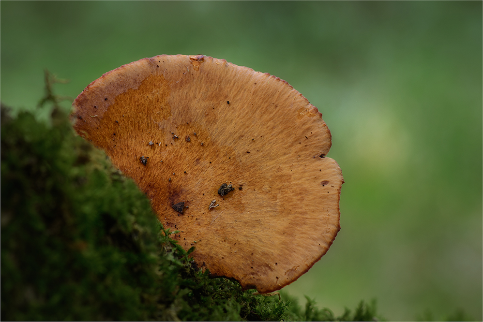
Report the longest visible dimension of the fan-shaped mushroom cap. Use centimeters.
around 7.2 centimetres
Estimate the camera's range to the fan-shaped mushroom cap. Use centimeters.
Maybe 10.2 centimetres.
